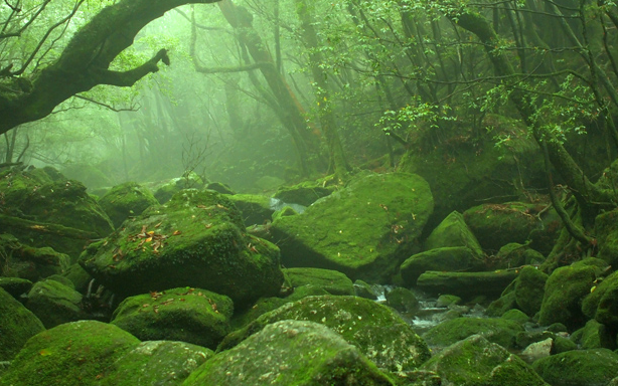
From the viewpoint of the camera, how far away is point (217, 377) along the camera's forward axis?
4.25 m

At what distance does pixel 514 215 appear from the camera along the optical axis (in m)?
13.3

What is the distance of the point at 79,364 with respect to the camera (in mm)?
5016

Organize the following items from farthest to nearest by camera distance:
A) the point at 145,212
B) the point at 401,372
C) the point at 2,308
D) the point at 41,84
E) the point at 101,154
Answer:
the point at 101,154, the point at 41,84, the point at 145,212, the point at 2,308, the point at 401,372

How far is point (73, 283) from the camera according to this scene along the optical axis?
33.0ft

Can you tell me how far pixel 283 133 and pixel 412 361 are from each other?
99.5ft

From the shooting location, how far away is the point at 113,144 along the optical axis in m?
59.0

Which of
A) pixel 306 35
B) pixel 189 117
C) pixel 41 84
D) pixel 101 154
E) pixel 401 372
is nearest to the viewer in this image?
pixel 401 372

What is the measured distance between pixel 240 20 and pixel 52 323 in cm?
2323

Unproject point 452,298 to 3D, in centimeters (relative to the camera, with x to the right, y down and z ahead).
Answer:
(300, 219, 1150)

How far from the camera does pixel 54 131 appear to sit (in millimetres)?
39083

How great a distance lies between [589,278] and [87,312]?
8.08 m

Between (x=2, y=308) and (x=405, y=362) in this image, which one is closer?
(x=405, y=362)

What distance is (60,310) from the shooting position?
27.5 feet

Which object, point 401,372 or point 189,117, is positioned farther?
point 189,117

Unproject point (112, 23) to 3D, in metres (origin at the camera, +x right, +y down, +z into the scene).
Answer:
(-4.46, -3.87, 13.12)

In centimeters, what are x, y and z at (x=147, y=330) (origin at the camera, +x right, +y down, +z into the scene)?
(-208, 178, 744)

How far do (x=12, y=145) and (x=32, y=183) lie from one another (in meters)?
13.1

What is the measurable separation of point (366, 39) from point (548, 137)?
608 centimetres

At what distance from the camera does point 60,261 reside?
433 inches

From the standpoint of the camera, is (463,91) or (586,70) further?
(586,70)

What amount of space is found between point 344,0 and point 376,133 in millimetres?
9391

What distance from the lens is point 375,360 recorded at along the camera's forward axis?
5.24 m
